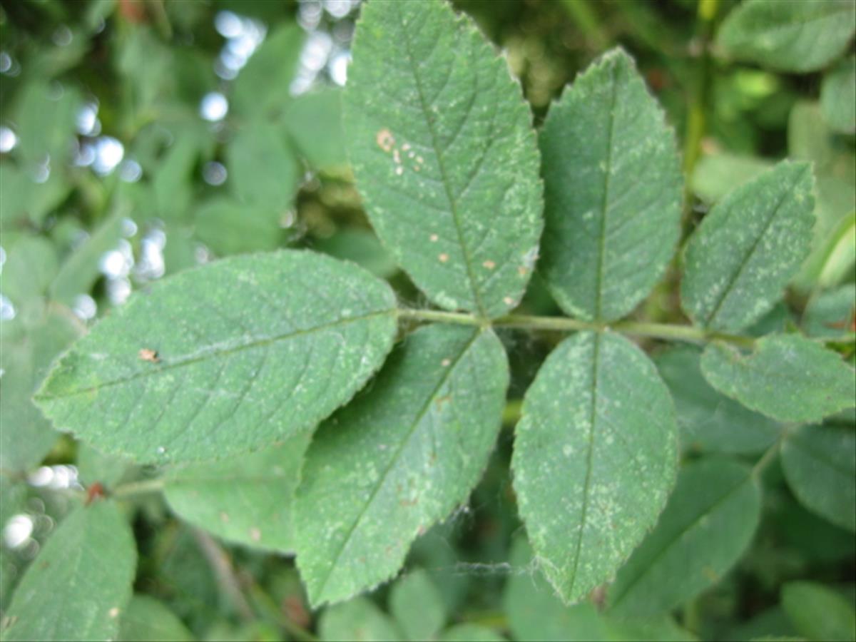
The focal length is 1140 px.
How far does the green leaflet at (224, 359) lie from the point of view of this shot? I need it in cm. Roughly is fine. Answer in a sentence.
The green leaflet at (224, 359) lies at roughly 11 cm from the camera.
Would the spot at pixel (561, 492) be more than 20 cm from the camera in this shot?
No.
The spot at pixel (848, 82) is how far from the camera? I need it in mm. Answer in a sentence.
Relative to the camera, the spot at pixel (848, 82) sits at a depth of 130 mm.
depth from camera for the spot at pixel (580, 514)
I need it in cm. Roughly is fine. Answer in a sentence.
From the lens, the spot at pixel (580, 514) is about 10 cm away.
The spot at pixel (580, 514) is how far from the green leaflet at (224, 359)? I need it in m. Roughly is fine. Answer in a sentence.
In the real scene, the green leaflet at (224, 359) and the spot at pixel (580, 514) are separated by 0.04 m, point to point.
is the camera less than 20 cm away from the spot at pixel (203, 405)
Yes.
